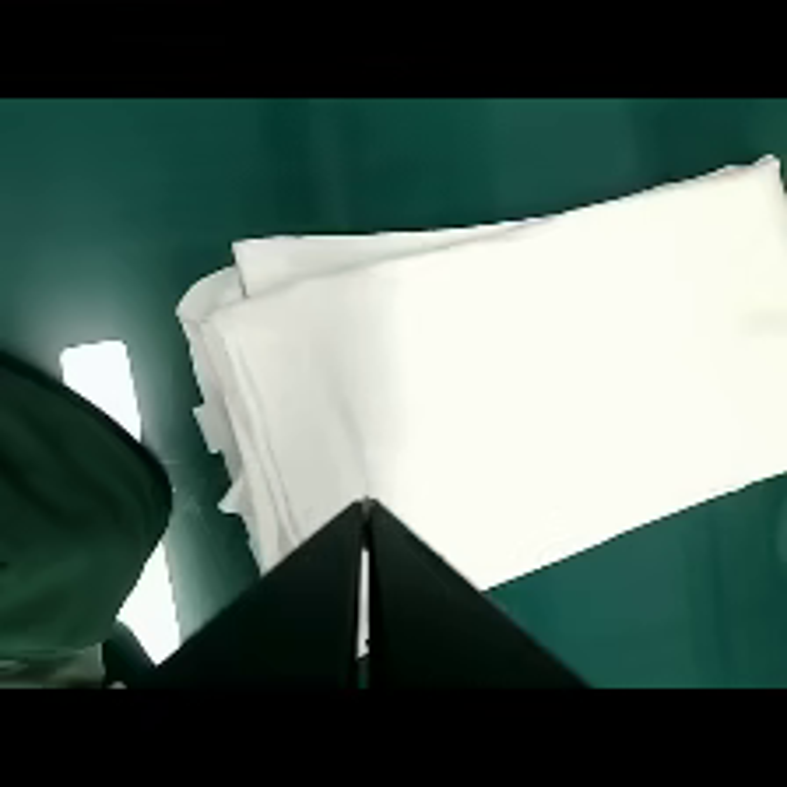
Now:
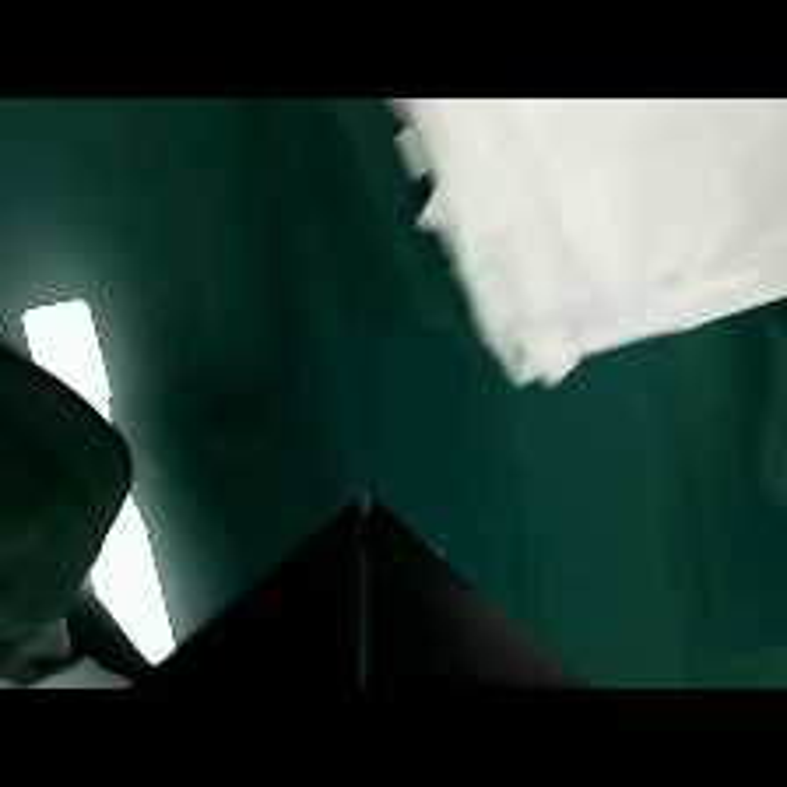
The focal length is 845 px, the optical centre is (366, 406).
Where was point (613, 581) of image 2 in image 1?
[634, 634]
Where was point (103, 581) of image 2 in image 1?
[139, 610]
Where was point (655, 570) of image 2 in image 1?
[677, 625]
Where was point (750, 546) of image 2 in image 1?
[772, 605]
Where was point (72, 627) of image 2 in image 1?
[107, 656]
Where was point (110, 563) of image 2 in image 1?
[146, 593]
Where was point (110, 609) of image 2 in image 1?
[144, 637]
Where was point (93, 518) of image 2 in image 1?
[134, 547]
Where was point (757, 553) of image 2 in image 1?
[779, 612]
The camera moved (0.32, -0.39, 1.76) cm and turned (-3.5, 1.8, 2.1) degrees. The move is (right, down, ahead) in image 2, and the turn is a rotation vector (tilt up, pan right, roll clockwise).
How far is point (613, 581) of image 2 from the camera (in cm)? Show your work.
Match in image 1: (634, 634)
Lens distortion: small
Without the rotation = (634, 634) rotated by (3.5, -1.8, -2.1) degrees = (609, 568)
Parallax in y = 568 − 581 = -13 px
Pixels from centre = 568 − 406 = 162 px
Depth = (focal length × move down − pixels from centre × move ahead) / parallax = (845 × (-0.39) − 162 × 1.76) / (-13) = (-329.55 − 285.12) / (-13) = -614.67 / (-13) = 47.3 cm
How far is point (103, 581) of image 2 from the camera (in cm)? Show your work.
Match in image 1: (139, 610)
Lens distortion: small
Without the rotation = (139, 610) rotated by (3.5, -1.8, -2.1) degrees = (120, 566)
Parallax in x = 120 − 103 = 17 px
Pixels from centre = 120 − 366 = -246 px
Depth = (focal length × move right − pixels from centre × move ahead) / parallax = (845 × 0.32 − (-246) × 1.76) / 17 = (270.4 − (-432.96)) / 17 = 703.36 / 17 = 41.4 cm
